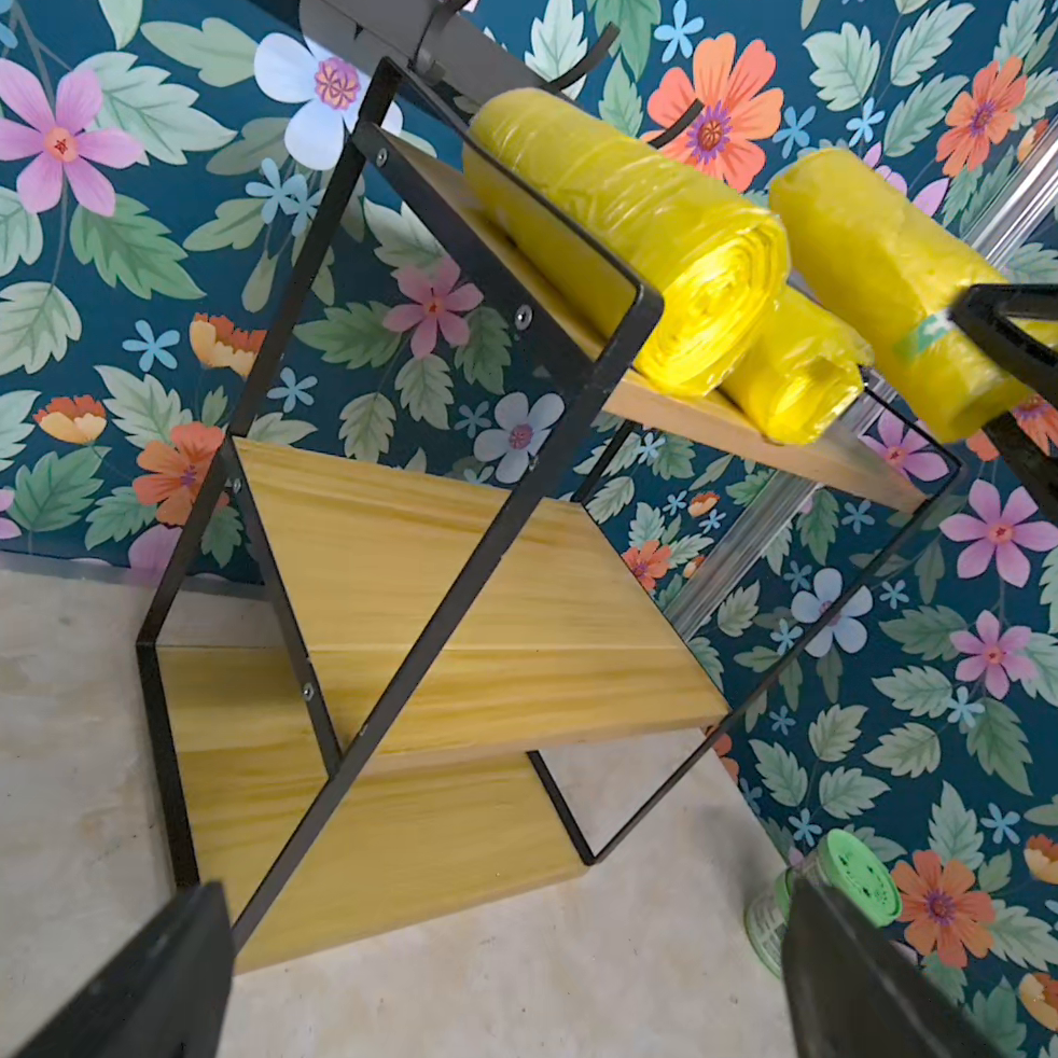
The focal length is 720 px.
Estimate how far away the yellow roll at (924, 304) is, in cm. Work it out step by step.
Real span: about 13.1 cm
Opposite edges: (801, 157), (1011, 408)
Apparent span = sqrt((1011 - 801)^2 + (408 - 157)^2) = 327 px
Depth = focal length * real span / apparent span = 720 * 13.1 / 327 = 28.8 cm
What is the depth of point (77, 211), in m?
0.41
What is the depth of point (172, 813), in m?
0.40
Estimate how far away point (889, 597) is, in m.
0.76
